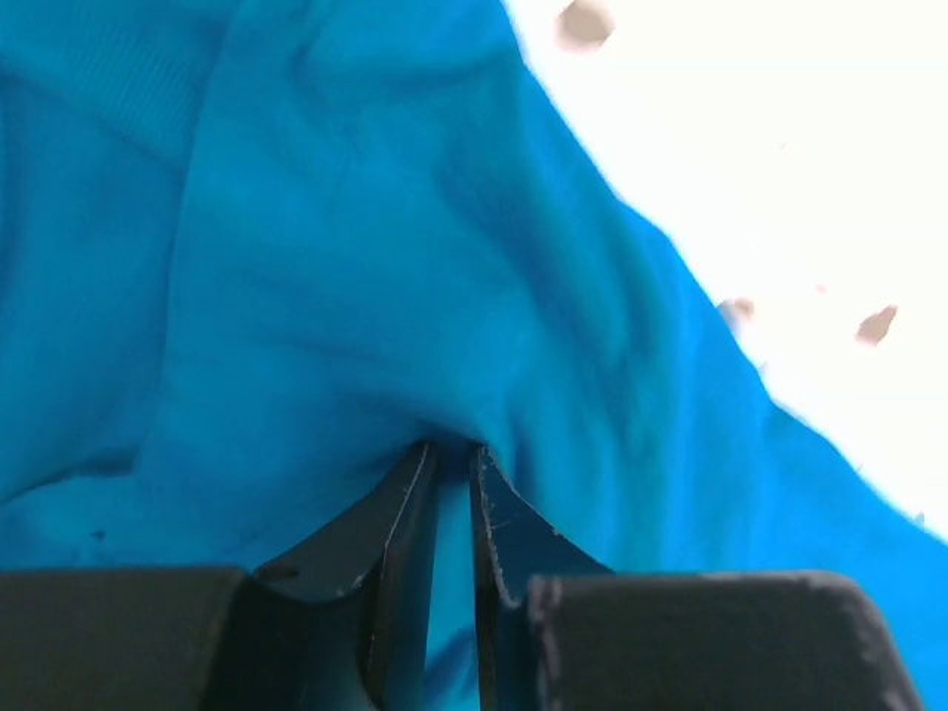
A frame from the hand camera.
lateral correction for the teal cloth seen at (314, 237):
left
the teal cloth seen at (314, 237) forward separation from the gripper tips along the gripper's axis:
0.018 m
